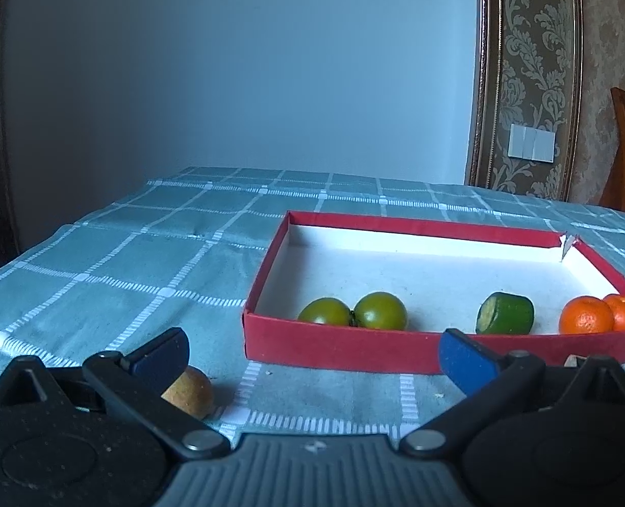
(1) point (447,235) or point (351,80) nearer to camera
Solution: point (447,235)
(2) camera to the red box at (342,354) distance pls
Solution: 21cm
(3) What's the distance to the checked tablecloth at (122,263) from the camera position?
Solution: 32cm
